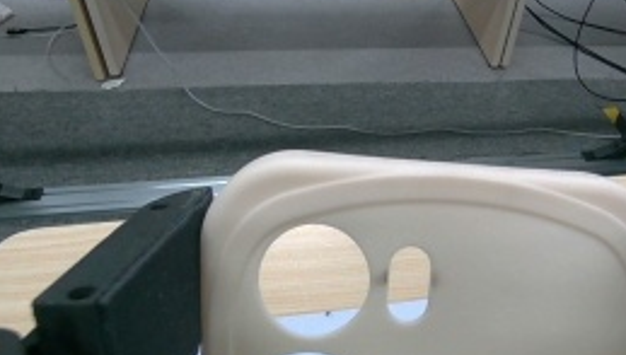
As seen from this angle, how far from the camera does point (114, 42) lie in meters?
1.612

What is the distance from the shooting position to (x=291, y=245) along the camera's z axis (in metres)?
0.347

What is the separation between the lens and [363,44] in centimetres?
173.5

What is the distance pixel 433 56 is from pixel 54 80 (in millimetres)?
1131

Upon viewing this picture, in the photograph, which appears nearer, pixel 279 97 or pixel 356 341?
pixel 356 341

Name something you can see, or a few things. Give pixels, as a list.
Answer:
- phone case (433, 310)

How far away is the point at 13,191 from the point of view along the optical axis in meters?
1.239

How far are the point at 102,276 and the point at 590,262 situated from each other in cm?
7.5

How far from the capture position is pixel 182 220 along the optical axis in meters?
0.086

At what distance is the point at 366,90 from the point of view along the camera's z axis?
155.0 centimetres

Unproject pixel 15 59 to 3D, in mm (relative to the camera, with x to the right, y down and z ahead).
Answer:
(-868, -351, 1683)

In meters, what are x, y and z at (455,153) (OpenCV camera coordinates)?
(0.377, -0.064, 1.349)

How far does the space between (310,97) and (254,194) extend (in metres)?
1.457

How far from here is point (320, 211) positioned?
0.290 feet

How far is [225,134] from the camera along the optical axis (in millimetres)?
1425

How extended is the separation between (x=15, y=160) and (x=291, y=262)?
124.9cm

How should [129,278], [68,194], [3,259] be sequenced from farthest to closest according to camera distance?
1. [68,194]
2. [3,259]
3. [129,278]

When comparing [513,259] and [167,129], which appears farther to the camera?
[167,129]
